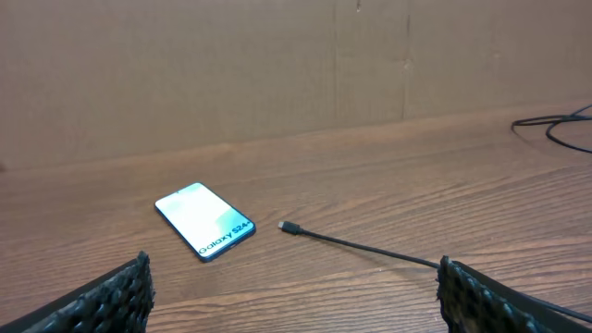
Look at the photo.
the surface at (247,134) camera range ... 62.7 cm.
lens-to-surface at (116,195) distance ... 47.9 cm.
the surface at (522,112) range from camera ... 62.6 cm.
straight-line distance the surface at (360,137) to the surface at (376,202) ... 21.1 cm.
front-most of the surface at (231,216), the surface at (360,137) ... The surface at (231,216).
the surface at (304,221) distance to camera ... 38.3 cm.
